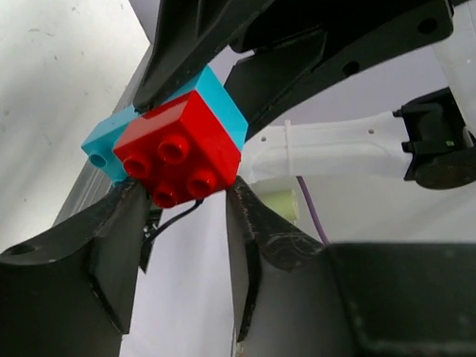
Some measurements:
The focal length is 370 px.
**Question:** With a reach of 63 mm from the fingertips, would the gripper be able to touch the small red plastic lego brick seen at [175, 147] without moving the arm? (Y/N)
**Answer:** Y

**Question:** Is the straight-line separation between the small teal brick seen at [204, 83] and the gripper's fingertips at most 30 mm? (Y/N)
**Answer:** N

